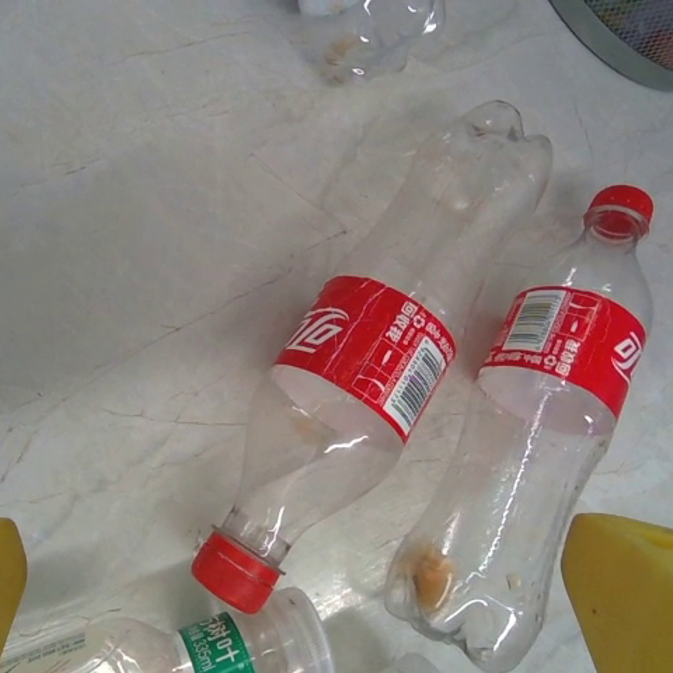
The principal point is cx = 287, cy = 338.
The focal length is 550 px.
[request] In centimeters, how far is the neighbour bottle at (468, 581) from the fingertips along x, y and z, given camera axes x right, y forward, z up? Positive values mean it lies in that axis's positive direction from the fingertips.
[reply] (7.0, 12.0, -5.9)
